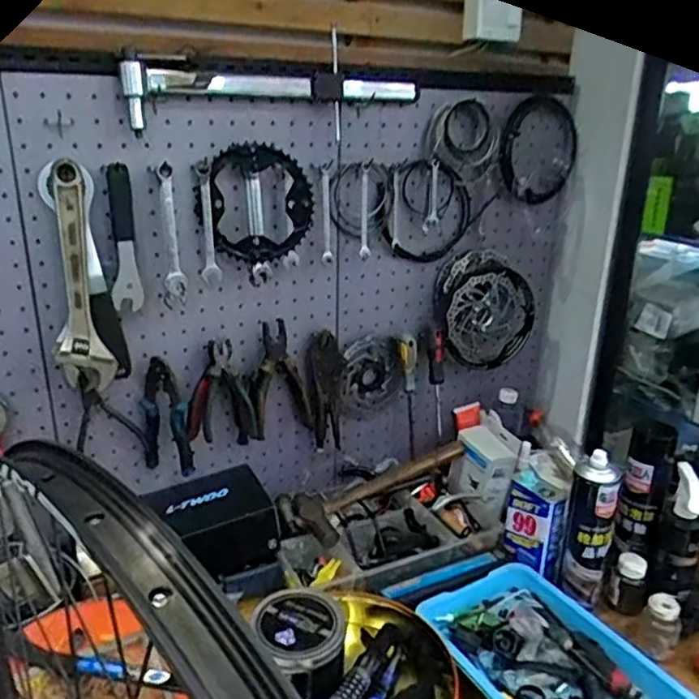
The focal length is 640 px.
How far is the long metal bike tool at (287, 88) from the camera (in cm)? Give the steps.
Opposite edges: (123, 96), (418, 96)
Physical span across the view ≈ 39.9 cm
Span in pixels = 418 - 123 = 295 px
Distance from the camera = focal length × physical span / span in pixels = 640 × 39.9 / 295 = 86.6 cm
